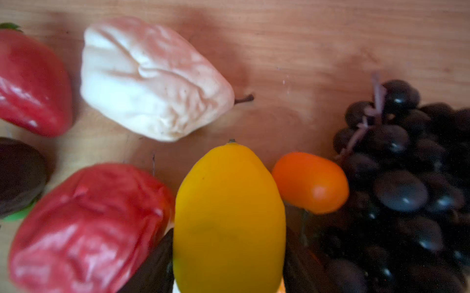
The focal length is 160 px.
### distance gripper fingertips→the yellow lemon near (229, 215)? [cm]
2.9 cm

